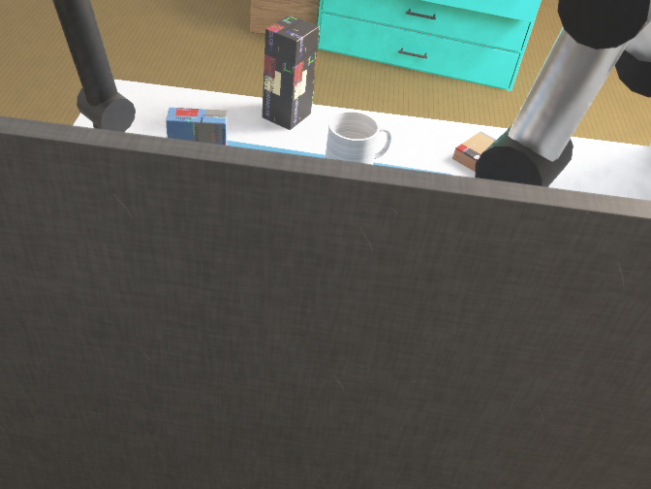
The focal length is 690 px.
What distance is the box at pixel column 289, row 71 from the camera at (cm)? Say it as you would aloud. One hundred twenty-six centimetres.
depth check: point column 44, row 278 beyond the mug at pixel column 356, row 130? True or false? False.
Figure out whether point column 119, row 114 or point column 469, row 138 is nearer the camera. Point column 119, row 114.
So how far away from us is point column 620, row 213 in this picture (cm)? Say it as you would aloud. Forty-eight centimetres.
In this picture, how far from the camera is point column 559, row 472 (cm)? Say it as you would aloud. Seventy-two centimetres.
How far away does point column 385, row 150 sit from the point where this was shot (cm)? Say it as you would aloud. One hundred twenty-six centimetres.
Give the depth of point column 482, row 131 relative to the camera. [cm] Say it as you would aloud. One hundred forty centimetres.
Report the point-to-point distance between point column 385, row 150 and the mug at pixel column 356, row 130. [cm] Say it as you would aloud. Six centimetres.
